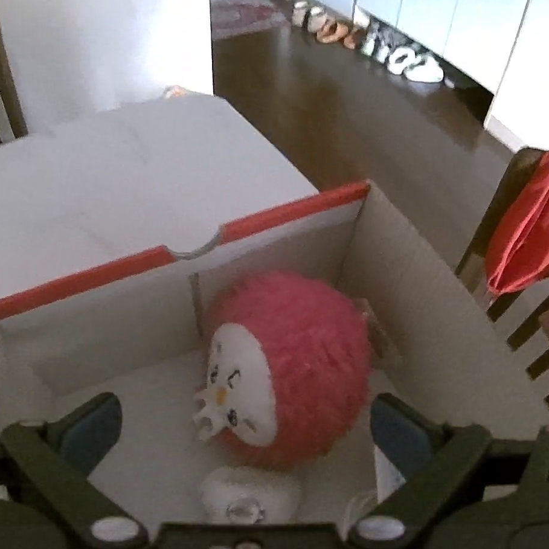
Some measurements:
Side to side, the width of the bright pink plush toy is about 75 millimetres.
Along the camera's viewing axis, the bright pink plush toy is 189 millimetres out.
